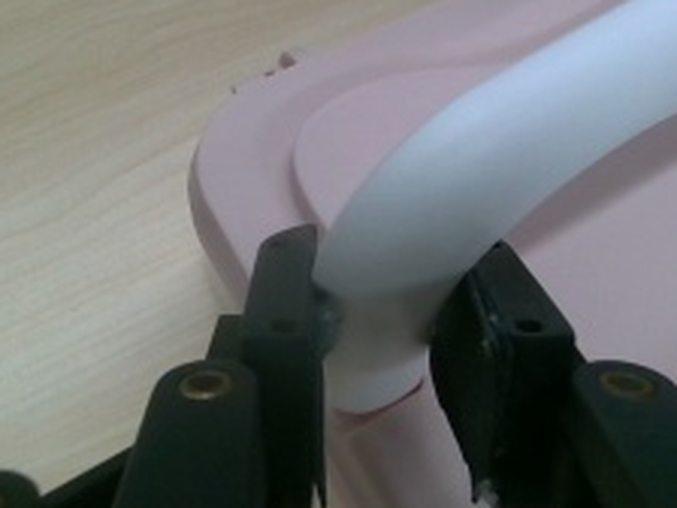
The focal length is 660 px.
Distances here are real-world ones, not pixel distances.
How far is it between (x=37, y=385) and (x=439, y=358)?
0.744 ft

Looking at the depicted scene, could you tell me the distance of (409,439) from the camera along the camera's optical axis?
0.11 m

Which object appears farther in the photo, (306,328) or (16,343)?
(16,343)

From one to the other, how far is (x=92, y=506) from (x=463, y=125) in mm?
61

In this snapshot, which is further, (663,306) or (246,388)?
(663,306)

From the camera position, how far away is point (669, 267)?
14.5cm

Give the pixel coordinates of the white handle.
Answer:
[645, 104]

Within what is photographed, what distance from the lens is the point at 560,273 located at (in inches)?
5.44

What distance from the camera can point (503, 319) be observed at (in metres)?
0.08

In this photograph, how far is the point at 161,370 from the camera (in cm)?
28.6

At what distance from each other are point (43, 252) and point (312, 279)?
8.90 inches

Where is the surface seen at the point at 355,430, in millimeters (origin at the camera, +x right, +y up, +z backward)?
(3, -30, -111)

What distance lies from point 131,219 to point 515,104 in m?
0.24

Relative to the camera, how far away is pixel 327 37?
0.33 metres

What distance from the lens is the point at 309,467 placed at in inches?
3.09

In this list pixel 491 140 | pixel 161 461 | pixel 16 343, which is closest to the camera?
pixel 161 461

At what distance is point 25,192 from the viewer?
0.28m

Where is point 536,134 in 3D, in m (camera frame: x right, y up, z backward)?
(0.024, 0.015, -0.081)
